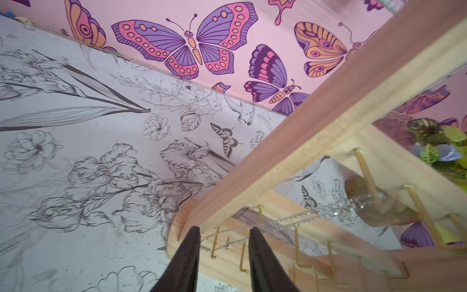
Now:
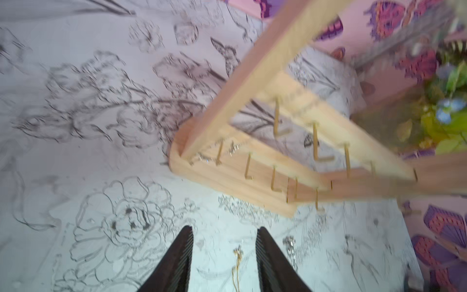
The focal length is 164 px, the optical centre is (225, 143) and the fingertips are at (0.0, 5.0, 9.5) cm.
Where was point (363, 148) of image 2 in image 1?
[345, 245]
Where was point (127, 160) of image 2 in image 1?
[126, 248]
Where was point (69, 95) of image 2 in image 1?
[85, 184]
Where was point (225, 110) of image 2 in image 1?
[220, 213]
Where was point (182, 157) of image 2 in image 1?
[179, 241]
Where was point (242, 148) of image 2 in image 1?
[237, 238]
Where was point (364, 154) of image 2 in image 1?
[347, 249]
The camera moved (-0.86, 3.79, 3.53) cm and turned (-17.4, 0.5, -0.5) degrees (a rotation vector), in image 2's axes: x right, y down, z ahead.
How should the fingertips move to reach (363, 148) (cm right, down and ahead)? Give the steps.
Same point in image 1: (345, 245)
Lens distortion: small, but non-square pixels can throw off triangulation
Depth ≈ 14.3 cm
Right of the camera = (x − centre x) × depth ÷ focal length = (363 − 225) × 14.3 ÷ 164 = 12.0 cm
Down from the camera = (y − centre y) × depth ÷ focal length = (148 − 143) × 14.3 ÷ 164 = 0.4 cm
From the fingertips = (right, down, depth) − fingertips = (12.0, 0.4, 14.3) − (0.0, 5.0, 9.5) = (12.0, -4.6, 4.8) cm
Between the fingers? no
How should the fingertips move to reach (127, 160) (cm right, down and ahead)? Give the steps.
Same point in image 1: (126, 248)
Lens distortion: small, but non-square pixels can throw off triangulation
Depth ≈ 21.7 cm
Right of the camera = (x − centre x) × depth ÷ focal length = (127 − 225) × 21.7 ÷ 164 = -13.0 cm
Down from the camera = (y − centre y) × depth ÷ focal length = (160 − 143) × 21.7 ÷ 164 = 2.2 cm
From the fingertips = (right, down, depth) − fingertips = (-13.0, 2.2, 21.7) − (0.0, 5.0, 9.5) = (-13.0, -2.8, 12.2) cm
Between the fingers? no
